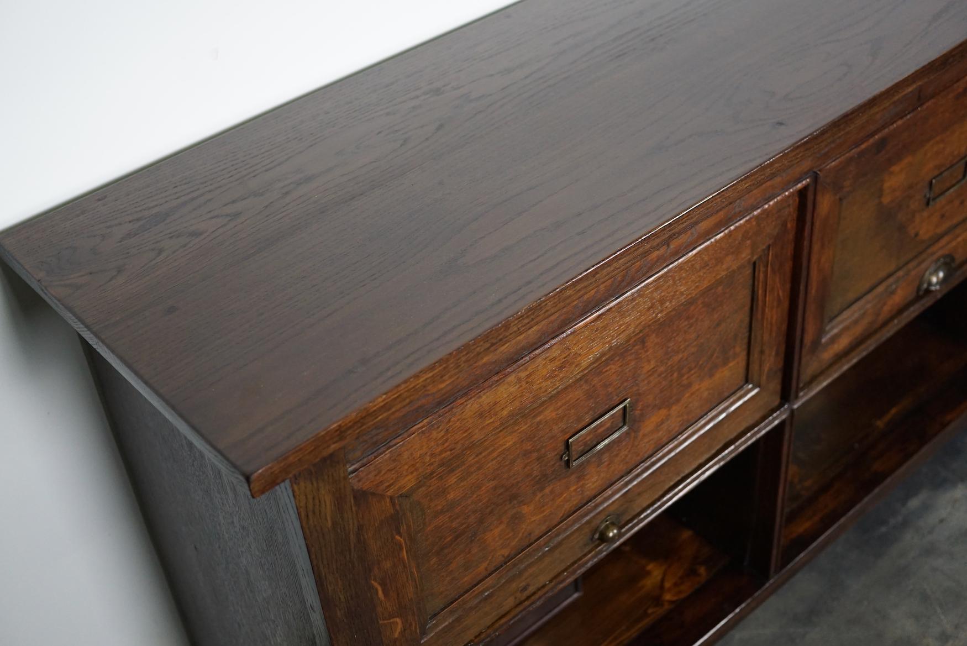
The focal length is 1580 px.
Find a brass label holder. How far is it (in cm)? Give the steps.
Location: (590, 429)
Edges: (564, 462), (630, 406)
Span in the image = sqrt((630 - 564)**2 + (462 - 406)**2) = 87 px
Actual span ~ 7.0 cm
Depth = focal length * actual span / span in the image = 1580 * 7.0 / 87 = 127.1 cm
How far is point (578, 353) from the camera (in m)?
1.211
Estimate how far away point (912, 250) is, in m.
1.521
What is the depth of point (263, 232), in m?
1.252
